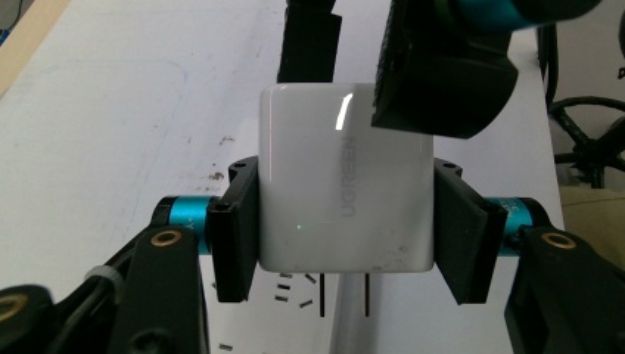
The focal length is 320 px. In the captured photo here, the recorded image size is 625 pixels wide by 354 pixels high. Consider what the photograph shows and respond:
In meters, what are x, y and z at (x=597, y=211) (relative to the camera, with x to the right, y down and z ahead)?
(0.279, 0.034, 0.311)

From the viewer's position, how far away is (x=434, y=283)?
19.8 cm

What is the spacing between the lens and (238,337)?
17.4cm

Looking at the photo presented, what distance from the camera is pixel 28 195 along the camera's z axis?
272 mm

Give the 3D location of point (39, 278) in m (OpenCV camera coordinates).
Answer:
(-0.206, 0.076, 0.238)

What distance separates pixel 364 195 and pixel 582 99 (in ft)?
3.547

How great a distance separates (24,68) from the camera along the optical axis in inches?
13.56

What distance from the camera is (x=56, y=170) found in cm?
28.0

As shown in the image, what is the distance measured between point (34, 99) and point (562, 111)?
110.6 centimetres

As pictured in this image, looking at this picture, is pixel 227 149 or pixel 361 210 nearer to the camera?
pixel 361 210

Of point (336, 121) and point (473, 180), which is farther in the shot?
point (473, 180)

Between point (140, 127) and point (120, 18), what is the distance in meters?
0.164

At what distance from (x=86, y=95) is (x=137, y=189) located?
13.4 centimetres

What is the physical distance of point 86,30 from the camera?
35.7 cm

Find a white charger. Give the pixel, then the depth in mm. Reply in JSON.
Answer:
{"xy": [344, 183], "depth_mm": 79}

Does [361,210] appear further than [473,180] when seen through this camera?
No

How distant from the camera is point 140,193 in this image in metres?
0.256

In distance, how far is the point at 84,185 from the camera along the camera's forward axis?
26.8 cm
